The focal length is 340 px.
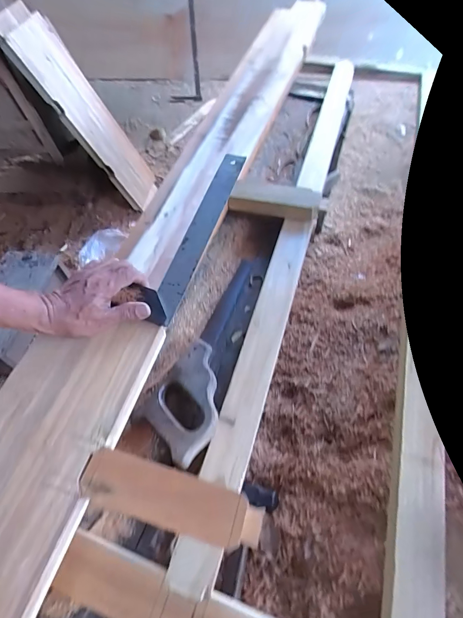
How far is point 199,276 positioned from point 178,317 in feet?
0.31

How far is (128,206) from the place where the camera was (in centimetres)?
140.1

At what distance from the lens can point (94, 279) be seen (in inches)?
16.58

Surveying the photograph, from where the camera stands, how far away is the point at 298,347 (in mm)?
941

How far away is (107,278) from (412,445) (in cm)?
43.2

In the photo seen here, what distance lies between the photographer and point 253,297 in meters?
0.58

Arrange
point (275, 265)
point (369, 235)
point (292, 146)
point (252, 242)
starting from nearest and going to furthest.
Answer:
1. point (275, 265)
2. point (252, 242)
3. point (292, 146)
4. point (369, 235)

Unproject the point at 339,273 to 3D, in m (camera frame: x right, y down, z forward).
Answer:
(0.364, -0.118, 1.136)

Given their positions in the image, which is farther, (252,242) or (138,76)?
(138,76)

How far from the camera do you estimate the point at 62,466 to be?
35.7 centimetres

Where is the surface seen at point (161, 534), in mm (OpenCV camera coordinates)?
(-83, 268, 401)

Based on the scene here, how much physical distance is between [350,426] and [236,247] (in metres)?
0.46

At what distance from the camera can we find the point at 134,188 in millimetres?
1624

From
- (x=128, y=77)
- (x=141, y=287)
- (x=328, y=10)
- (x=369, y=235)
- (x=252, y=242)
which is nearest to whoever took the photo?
(x=141, y=287)

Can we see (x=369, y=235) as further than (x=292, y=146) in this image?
Yes

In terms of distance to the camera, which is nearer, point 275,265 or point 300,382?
point 275,265

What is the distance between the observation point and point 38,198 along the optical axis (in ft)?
4.66

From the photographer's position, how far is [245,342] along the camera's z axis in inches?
19.81

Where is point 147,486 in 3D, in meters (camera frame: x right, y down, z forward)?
(-0.084, 0.178, 0.338)

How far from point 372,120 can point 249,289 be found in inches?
64.39

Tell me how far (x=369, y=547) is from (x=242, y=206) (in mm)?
656

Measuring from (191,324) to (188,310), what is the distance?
0.03 metres

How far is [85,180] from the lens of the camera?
137.8cm
